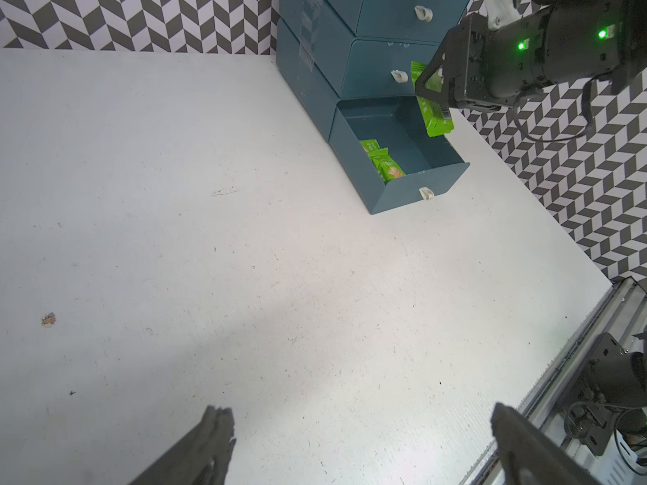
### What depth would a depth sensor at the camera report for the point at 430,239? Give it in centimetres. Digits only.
43.4

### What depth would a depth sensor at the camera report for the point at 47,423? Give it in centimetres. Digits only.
22.8

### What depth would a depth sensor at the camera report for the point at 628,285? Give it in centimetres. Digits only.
49.8

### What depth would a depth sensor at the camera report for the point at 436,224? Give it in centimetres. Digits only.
45.5

